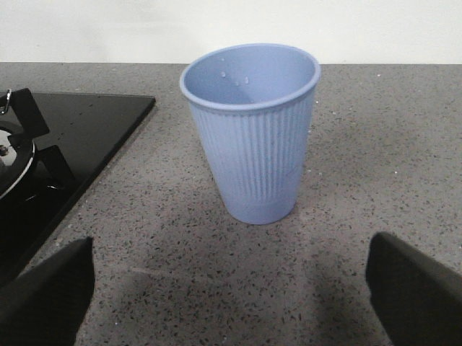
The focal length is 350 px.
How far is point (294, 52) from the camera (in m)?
0.218
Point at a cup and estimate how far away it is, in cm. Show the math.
Location: (249, 93)
Opposite edges: (226, 207), (256, 43)
Size in pixels = sqrt((256 - 226)**2 + (207 - 43)**2) = 167 px
Physical size ~ 11.3 cm
Depth = focal length * physical size / size in pixels = 350 * 11.3 / 167 = 23.7 cm
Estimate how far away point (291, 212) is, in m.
0.258
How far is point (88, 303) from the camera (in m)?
0.096
